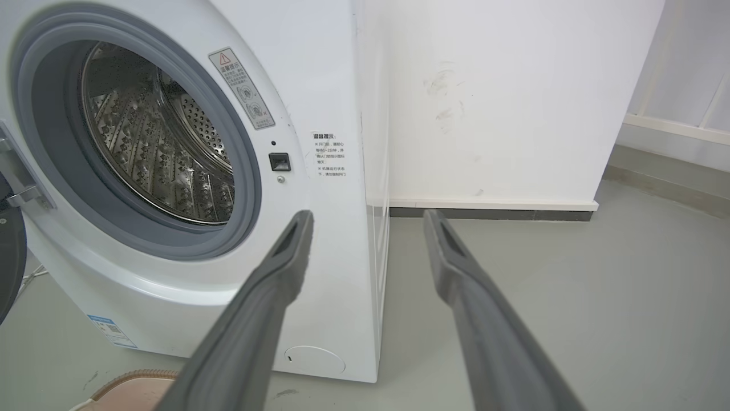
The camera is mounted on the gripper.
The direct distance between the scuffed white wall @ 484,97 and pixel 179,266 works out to 81.1 cm.
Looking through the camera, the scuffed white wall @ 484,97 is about 77.4 cm away.
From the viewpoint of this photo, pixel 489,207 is 93.5 cm away.
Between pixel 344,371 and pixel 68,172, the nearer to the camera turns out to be pixel 68,172.
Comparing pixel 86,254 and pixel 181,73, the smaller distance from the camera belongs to pixel 181,73.
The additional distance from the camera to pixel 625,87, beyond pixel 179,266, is 25.5 cm.
